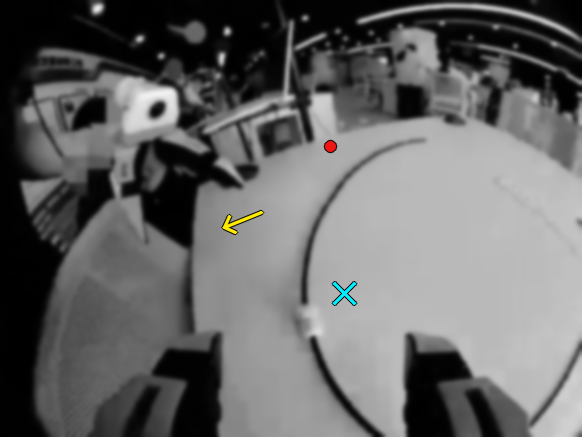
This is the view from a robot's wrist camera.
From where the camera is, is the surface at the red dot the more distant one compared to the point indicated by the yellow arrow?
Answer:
Yep
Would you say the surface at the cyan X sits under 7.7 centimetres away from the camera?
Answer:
Nope
